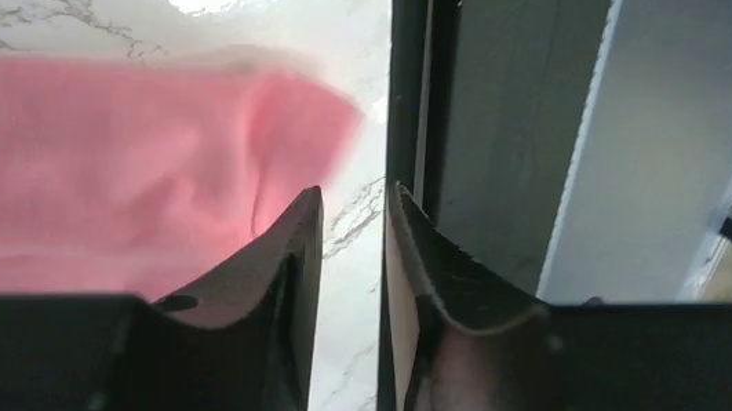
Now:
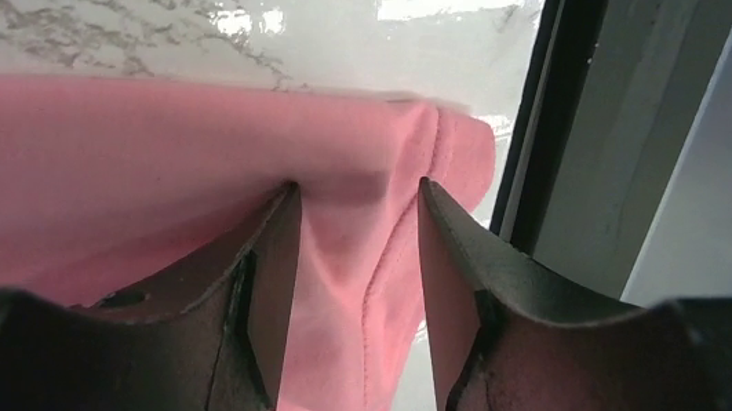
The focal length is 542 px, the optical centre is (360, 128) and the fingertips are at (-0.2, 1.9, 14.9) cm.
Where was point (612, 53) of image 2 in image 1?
out of view
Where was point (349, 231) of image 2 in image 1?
[219, 177]
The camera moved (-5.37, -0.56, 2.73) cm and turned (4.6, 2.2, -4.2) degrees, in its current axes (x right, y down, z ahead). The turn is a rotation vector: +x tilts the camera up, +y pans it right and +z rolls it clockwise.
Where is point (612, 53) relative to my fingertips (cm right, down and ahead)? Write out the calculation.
In image 1: out of view, so can't triangulate
Estimated depth ≈ 21.9 cm
Right of the camera = (x − centre x) × depth / focal length = (612 − 360) × 21.9 / 542 = 10.2 cm
Down from the camera = (y − centre y) × depth / focal length = (53 − 128) × 21.9 / 542 = -3.0 cm
Offset = (right, down, depth) − fingertips = (10.2, -3.0, 21.9) − (-0.2, 1.9, 14.9) = (10.4, -4.9, 7.0) cm
Would the fingertips close on that exact spot? no
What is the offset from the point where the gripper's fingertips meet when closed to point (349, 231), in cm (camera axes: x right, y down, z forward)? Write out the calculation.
In image 1: (219, 177)
Lens distortion: small
With the camera's turn undone = (219, 177) rotated by (-4.6, -2.2, 4.2) degrees = (190, 211)
Shift in x = 190 − 349 = -159 px
Pixels from centre = 190 − 360 = -170 px
Depth = (focal length × move right − pixels from centre × move ahead) / shift = (542 × (-5.37) − (-170) × 2.73) / (-159) = (-2910.54 − (-464.1)) / (-159) = -2446.44 / (-159) = 15.4 cm
Right of the camera = (x − centre x) × depth / focal length = (349 − 360) × 15.4 / 542 = -0.3 cm
Down from the camera = (y − centre y) × depth / focal length = (231 − 128) × 15.4 / 542 = 2.9 cm
Offset = (right, down, depth) − fingertips = (-0.3, 2.9, 15.4) − (-0.2, 1.9, 14.9) = (-0.1, 1.0, 0.5) cm
Would the fingertips close on that exact spot? maybe
